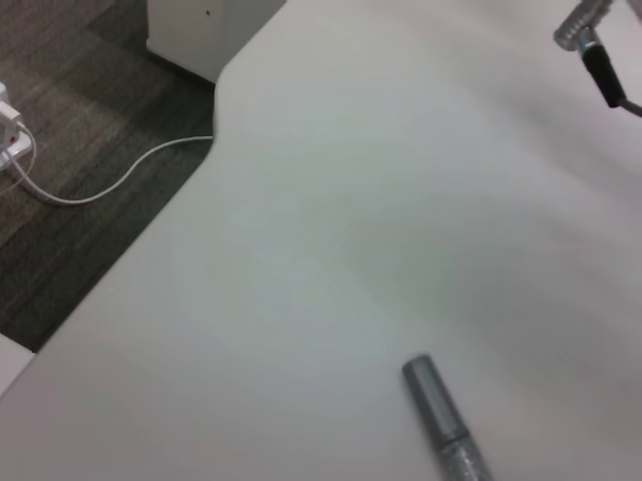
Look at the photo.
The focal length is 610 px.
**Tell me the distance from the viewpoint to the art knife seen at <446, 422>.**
22.4 centimetres

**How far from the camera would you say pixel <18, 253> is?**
105.2 centimetres

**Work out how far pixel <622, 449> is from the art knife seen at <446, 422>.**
7.7 centimetres

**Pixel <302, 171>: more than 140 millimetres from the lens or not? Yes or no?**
Yes

